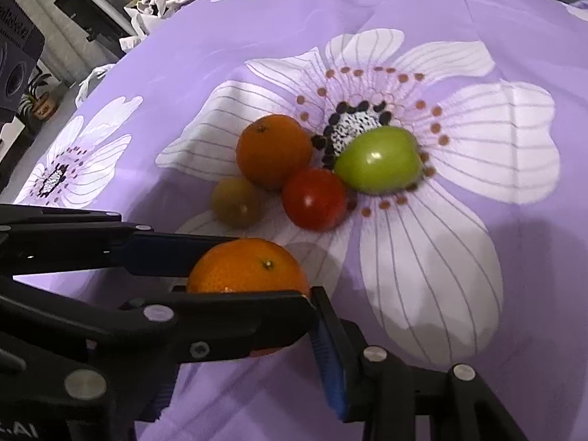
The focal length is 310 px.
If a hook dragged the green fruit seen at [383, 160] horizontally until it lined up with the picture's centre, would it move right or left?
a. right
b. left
b
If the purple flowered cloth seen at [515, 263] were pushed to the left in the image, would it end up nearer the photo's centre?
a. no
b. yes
b
